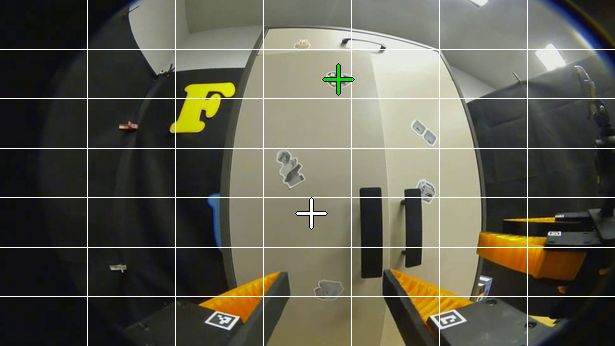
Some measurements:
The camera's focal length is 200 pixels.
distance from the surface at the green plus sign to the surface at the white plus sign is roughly 12 in
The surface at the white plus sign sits 12 in from the camera.
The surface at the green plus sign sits 14 in from the camera.
